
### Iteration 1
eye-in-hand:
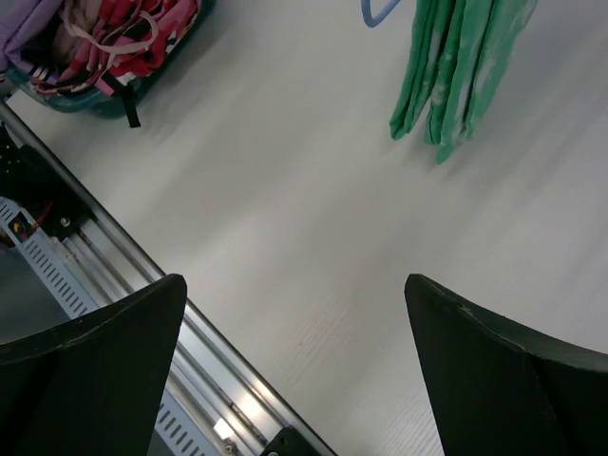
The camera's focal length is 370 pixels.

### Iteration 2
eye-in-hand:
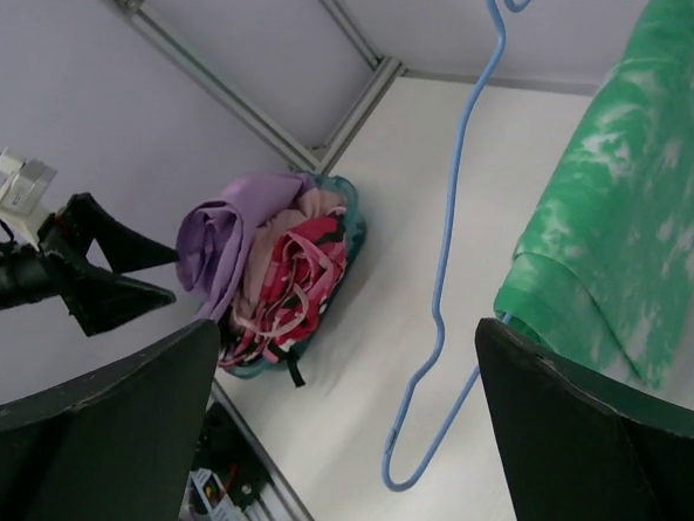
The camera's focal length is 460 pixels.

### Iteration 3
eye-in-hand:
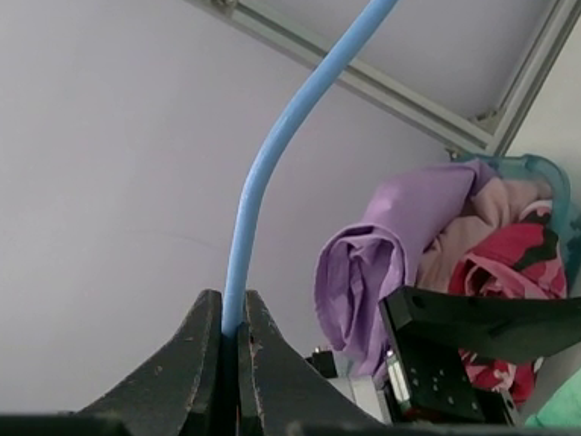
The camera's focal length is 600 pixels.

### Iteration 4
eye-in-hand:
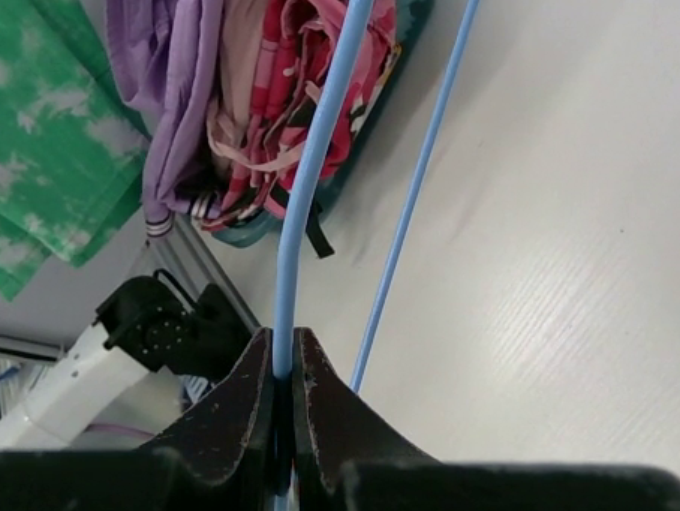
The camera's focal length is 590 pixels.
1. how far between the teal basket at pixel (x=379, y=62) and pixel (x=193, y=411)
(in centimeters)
Straight line: 40.8 cm.
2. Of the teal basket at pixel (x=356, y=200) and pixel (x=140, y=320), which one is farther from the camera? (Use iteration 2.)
Pixel (x=140, y=320) lies farther out.
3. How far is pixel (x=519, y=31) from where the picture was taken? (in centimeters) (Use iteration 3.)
Somewhere near 88.5 cm.
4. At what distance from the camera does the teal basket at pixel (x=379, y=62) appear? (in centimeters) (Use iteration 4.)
I'd say 45.6 cm.
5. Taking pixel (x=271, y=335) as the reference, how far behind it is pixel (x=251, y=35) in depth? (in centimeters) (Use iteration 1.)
Pixel (x=251, y=35) is farther by 14.8 cm.
